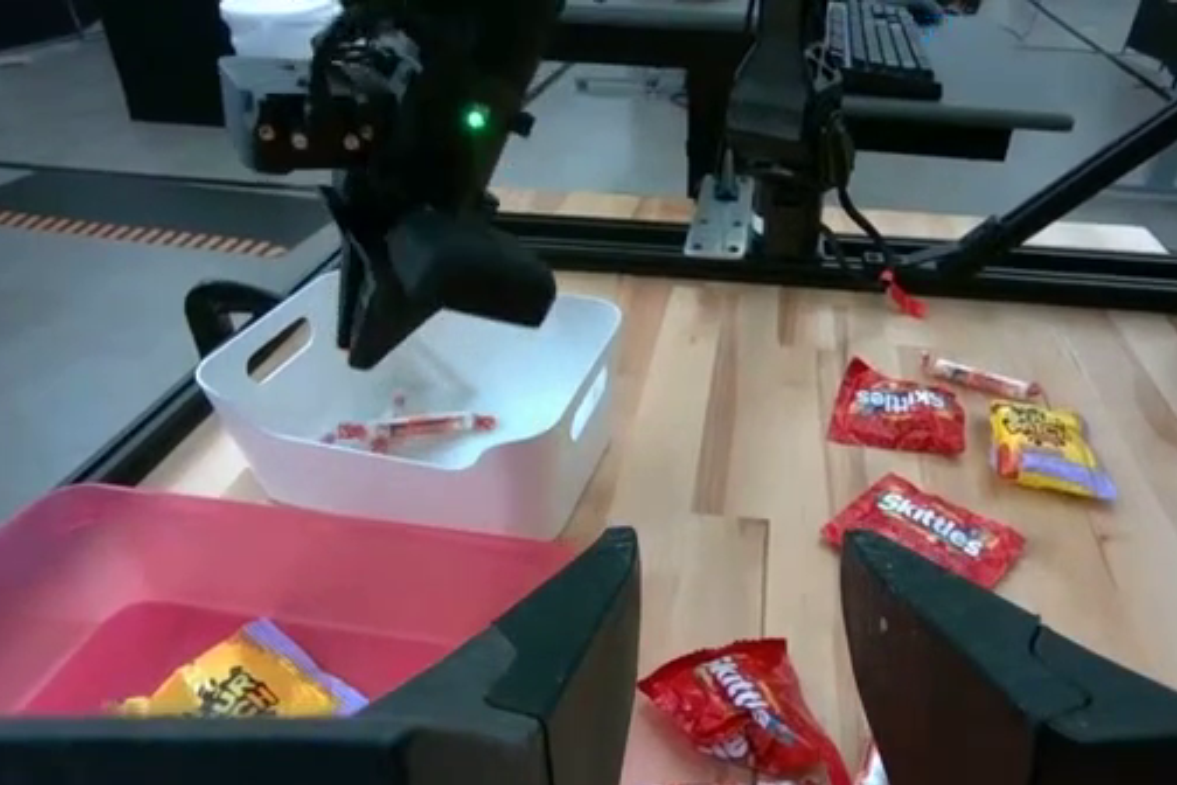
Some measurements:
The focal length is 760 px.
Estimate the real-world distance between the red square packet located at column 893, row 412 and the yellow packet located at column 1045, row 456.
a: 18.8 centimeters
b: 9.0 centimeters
b: 9.0 centimeters
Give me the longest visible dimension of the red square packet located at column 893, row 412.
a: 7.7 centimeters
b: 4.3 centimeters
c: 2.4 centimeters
a: 7.7 centimeters
